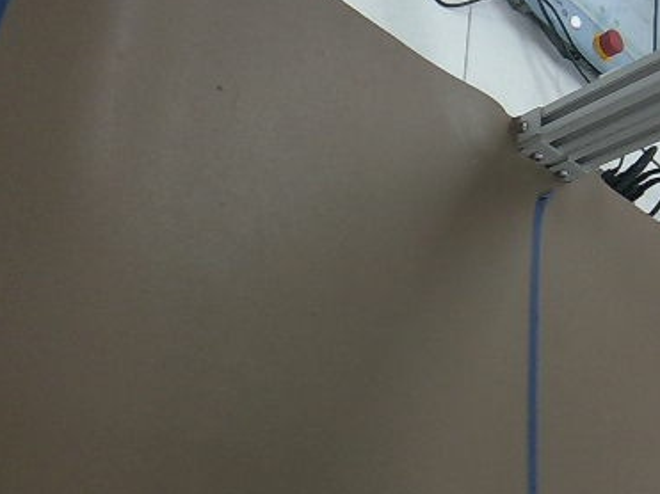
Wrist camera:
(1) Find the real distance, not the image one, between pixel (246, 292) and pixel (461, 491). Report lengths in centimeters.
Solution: 18.8 centimeters.
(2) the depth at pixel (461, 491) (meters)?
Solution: 0.504 meters.
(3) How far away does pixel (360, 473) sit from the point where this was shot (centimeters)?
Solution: 46.1 centimeters.
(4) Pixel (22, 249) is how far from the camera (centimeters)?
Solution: 38.4 centimeters.
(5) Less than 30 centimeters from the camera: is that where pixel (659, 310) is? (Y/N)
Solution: N.
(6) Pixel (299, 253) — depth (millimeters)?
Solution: 480 millimeters.
